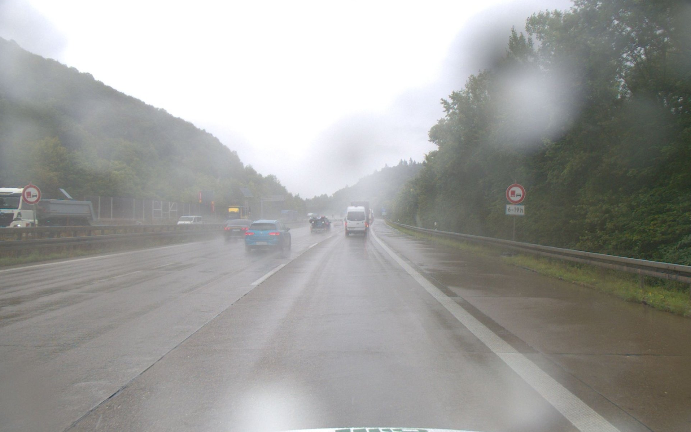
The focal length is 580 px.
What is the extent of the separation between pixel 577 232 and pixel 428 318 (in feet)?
58.4

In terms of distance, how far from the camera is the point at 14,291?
22589 millimetres

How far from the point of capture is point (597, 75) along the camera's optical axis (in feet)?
65.1

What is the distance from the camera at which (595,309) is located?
9.97 meters

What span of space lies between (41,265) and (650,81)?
2261 cm

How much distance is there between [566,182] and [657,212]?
11.9 feet

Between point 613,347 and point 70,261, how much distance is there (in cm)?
2166

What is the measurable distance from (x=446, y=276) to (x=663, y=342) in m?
16.1

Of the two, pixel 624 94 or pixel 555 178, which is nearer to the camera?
pixel 624 94

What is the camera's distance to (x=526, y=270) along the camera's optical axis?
74.6 ft

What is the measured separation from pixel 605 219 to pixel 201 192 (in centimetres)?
3447

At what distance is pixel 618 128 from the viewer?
2020 cm

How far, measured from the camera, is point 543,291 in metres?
22.4

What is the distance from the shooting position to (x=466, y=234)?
76.3 ft

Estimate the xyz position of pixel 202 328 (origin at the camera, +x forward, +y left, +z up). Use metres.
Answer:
(8.29, 2.02, -1.52)

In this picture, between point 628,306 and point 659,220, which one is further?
point 659,220

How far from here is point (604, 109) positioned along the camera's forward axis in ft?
68.1

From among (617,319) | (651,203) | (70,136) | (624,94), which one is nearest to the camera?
(617,319)

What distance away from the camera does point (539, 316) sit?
22.3 m

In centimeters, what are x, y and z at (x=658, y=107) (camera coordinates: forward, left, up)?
(2075, -1121, 372)

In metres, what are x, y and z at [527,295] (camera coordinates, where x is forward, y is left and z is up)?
(22.64, -7.07, -2.96)

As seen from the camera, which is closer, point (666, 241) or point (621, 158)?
point (666, 241)

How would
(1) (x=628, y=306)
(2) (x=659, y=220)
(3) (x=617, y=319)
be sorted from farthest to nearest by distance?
(2) (x=659, y=220) → (1) (x=628, y=306) → (3) (x=617, y=319)
